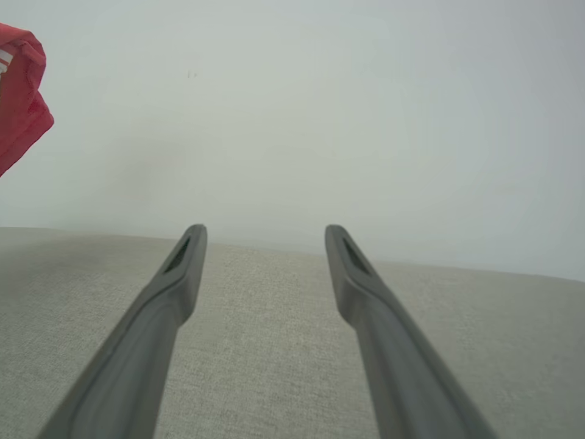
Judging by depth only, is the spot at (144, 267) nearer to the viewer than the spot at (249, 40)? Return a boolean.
true
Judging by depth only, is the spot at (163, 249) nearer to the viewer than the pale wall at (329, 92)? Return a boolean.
true
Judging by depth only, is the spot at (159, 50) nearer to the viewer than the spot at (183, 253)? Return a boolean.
false
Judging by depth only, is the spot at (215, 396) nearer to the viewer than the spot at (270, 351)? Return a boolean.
true
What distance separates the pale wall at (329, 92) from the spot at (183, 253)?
48 centimeters
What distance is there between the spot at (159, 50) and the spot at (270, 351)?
54 centimeters
